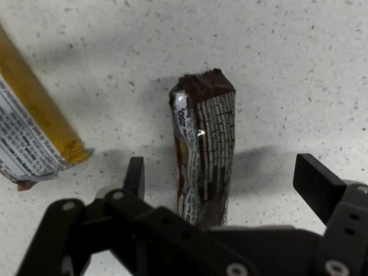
Range to the point at (x=295, y=183)?
Options: 0.036 metres | 0.354 metres | 0.077 metres | 0.165 metres
-> 0.165 metres
distance from the point at (x=33, y=150) to the dark brown wrapped bar at pixel (x=205, y=145)?
Options: 0.157 metres | 0.053 metres | 0.091 metres
-> 0.091 metres
Which is farther from the spot the photo was taken from, the dark brown wrapped bar at pixel (x=205, y=145) or the point at (x=87, y=215)?
Options: the point at (x=87, y=215) | the dark brown wrapped bar at pixel (x=205, y=145)
-> the dark brown wrapped bar at pixel (x=205, y=145)
